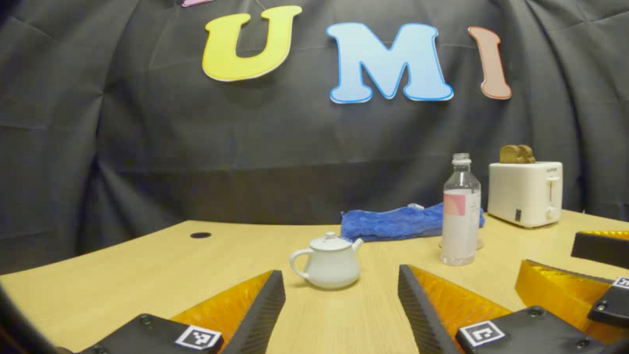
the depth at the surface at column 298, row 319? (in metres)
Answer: approx. 0.270 m
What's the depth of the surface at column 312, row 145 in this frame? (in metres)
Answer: approx. 0.710 m
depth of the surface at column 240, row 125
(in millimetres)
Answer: approx. 722 mm
